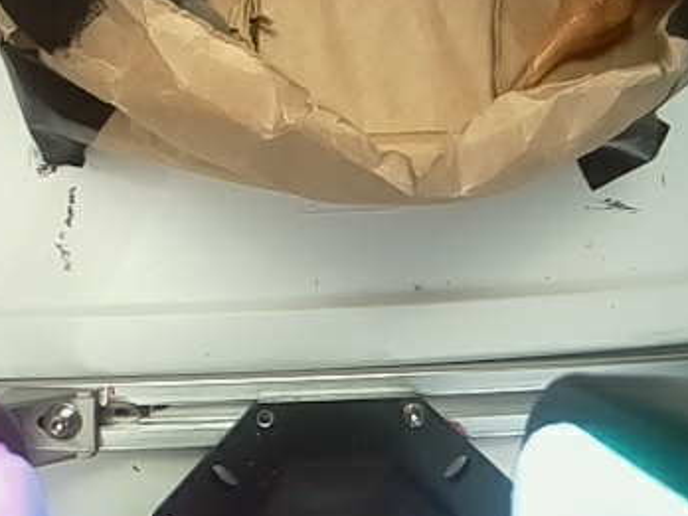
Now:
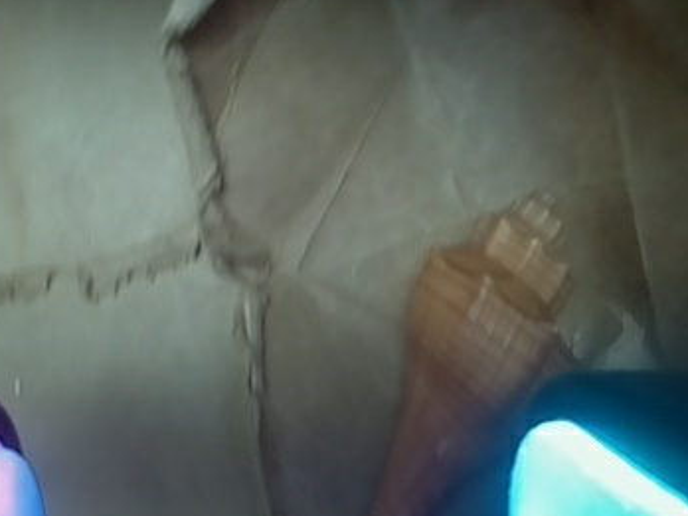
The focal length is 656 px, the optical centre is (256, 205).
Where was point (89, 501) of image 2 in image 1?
[414, 23]
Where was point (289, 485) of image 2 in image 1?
[502, 38]
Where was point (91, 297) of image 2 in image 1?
out of view
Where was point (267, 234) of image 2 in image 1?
out of view
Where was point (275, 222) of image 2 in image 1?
out of view
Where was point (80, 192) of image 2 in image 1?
out of view
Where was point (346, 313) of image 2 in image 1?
out of view
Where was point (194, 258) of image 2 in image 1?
out of view
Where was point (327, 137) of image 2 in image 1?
out of view
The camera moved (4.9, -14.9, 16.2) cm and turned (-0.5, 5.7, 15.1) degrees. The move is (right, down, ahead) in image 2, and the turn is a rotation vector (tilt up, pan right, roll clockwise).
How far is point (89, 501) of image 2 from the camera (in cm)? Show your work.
In image 1: (414, 23)
Lens distortion: small
Corrected for the turn = (414, 23) rotated by (0.5, -5.7, -15.1) degrees = (295, -6)
Shift in y = -6 - 501 = -507 px
Pixels from centre = -6 - 205 = -211 px
Depth = (focal length * move down - pixels from centre * move ahead) / shift = (656 * (-14.9) - (-211) * 16.2) / (-507) = (-9774.4 - (-3418.2)) / (-507) = -6356.2 / (-507) = 12.5 cm
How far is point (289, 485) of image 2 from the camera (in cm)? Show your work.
In image 1: (502, 38)
Lens distortion: small
Corrected for the turn = (502, 38) rotated by (0.5, -5.7, -15.1) degrees = (381, -12)
Shift in y = -12 - 485 = -497 px
Pixels from centre = -12 - 205 = -217 px
Depth = (focal length * move down - pixels from centre * move ahead) / shift = (656 * (-14.9) - (-217) * 16.2) / (-497) = (-9774.4 - (-3515.4)) / (-497) = -6259 / (-497) = 12.6 cm
